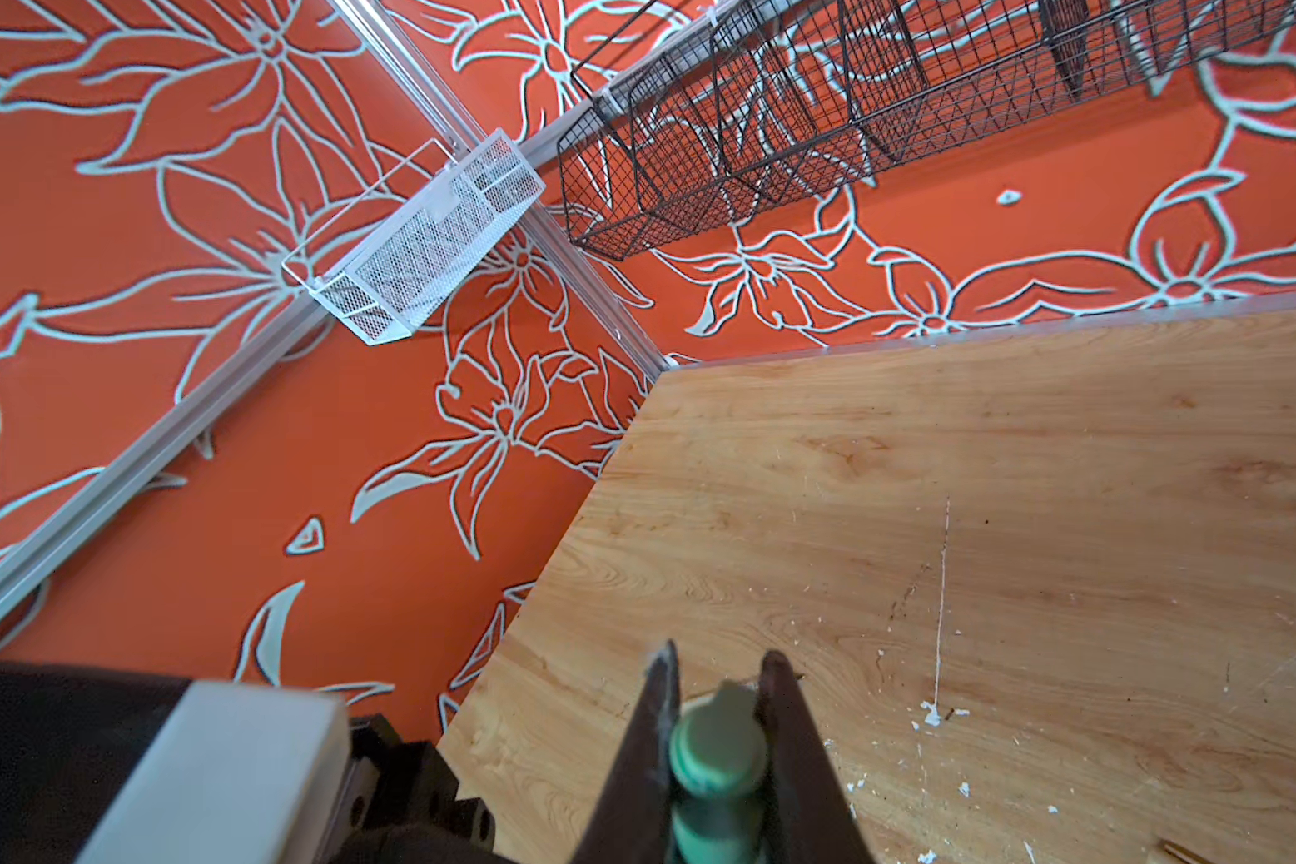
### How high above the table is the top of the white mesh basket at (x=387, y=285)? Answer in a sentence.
Its top is 16.6 inches up.

